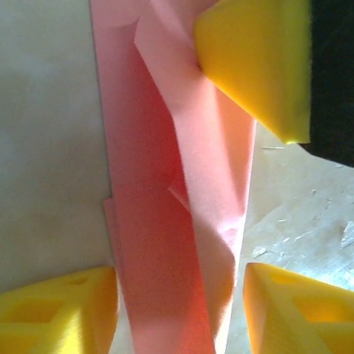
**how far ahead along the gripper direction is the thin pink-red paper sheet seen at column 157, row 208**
1.0 centimetres

